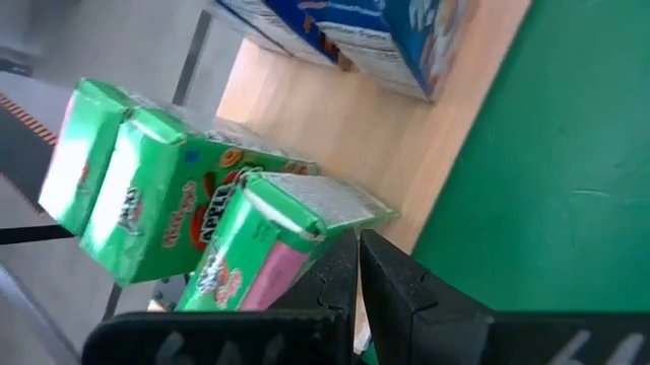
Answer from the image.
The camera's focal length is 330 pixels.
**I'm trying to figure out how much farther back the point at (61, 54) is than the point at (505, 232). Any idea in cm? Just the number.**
171.6

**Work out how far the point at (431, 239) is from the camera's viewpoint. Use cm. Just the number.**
24.8

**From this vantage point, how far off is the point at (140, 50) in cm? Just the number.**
163.6

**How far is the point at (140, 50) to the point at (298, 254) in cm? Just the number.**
192.1

